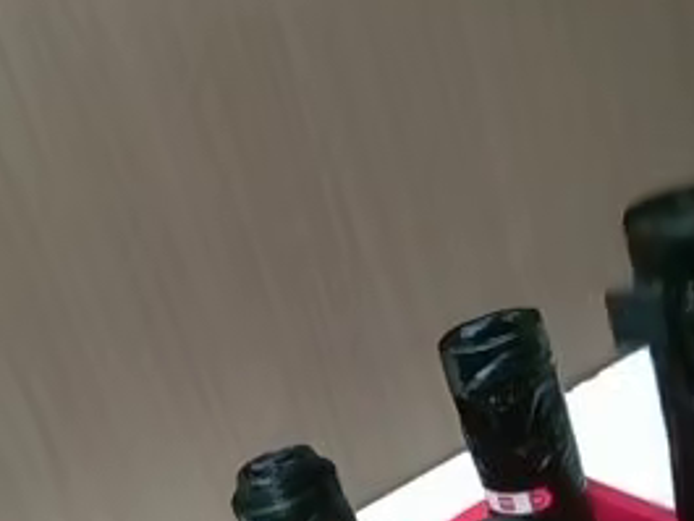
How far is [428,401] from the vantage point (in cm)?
66.2

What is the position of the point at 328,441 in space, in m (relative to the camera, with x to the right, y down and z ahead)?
(-0.012, 0.111, 0.632)

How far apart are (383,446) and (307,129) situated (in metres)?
0.206

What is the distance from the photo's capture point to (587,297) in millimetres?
713

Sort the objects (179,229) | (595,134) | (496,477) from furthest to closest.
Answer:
(595,134), (179,229), (496,477)

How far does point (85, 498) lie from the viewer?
22.08 inches

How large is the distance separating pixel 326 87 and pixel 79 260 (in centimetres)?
17.0

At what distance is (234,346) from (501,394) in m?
0.215

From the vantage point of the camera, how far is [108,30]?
20.82 inches

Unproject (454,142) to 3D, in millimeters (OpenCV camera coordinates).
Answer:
(65, -72, 640)

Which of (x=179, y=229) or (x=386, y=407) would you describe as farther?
(x=386, y=407)

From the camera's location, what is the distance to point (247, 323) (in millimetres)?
592

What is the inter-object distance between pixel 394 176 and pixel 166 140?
144 millimetres

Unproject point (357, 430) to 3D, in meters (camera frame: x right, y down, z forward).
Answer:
(0.006, 0.106, 0.640)

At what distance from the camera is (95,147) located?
21.06 inches

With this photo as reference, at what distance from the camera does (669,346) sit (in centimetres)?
30.5

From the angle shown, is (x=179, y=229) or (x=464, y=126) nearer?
(x=179, y=229)

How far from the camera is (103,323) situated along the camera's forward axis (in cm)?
55.2

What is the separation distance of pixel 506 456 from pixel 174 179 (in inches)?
9.49

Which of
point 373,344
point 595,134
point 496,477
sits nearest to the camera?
point 496,477

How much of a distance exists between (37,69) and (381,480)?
32.6 cm

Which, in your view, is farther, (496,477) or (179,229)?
(179,229)

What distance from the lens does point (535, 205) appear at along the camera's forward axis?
0.678m
